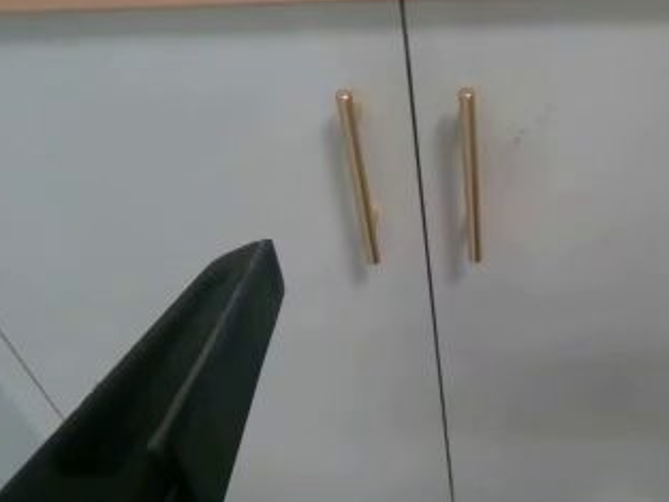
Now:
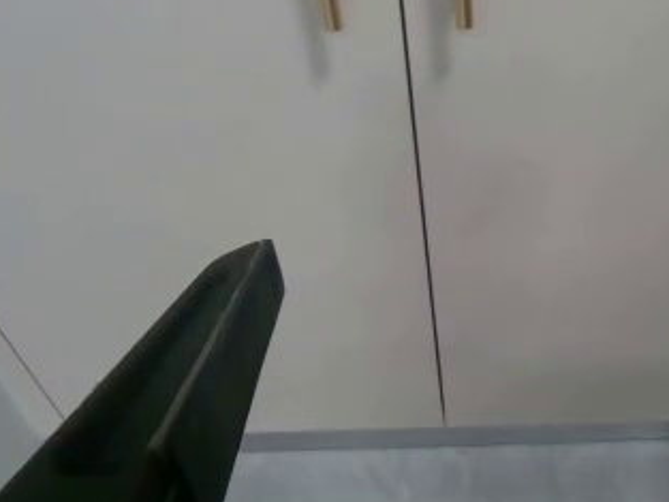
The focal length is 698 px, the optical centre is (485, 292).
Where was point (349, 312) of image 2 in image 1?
[375, 433]
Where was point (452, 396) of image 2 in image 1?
[460, 490]
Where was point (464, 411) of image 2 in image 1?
[471, 501]
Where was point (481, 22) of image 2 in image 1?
[488, 243]
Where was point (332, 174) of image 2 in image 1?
[365, 340]
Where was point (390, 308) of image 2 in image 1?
[409, 430]
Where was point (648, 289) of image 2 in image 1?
[625, 415]
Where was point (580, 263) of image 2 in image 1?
[568, 398]
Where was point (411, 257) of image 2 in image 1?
[428, 395]
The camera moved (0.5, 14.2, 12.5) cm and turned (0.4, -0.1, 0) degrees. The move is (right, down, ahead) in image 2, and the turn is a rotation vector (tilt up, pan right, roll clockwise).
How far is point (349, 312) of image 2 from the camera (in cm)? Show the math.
In image 1: (375, 433)
Lens distortion: small
Corrected for the turn = (375, 433) rotated by (-0.4, 0.1, 0) degrees = (376, 438)
Parallax in y = 438 − 312 = 126 px
Pixels from centre = 438 − 292 = 146 px
Depth = (focal length × move down − pixels from centre × move ahead) ÷ parallax = (698 × 14.2 − 146 × 12.5) ÷ 126 = (9911.6 − 1825) ÷ 126 = 8086.6 ÷ 126 = 64.2 cm
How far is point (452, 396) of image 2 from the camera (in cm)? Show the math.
In image 1: (460, 490)
Lens distortion: small
Corrected for the turn = (460, 490) rotated by (-0.4, 0.1, 0) degrees = (461, 495)
Parallax in y = 495 − 396 = 99 px
Pixels from centre = 495 − 292 = 203 px
Depth = (focal length × move down − pixels from centre × move ahead) ÷ parallax = (698 × 14.2 − 203 × 12.5) ÷ 99 = (9911.6 − 2537.5) ÷ 99 = 7374.1 ÷ 99 = 74.5 cm
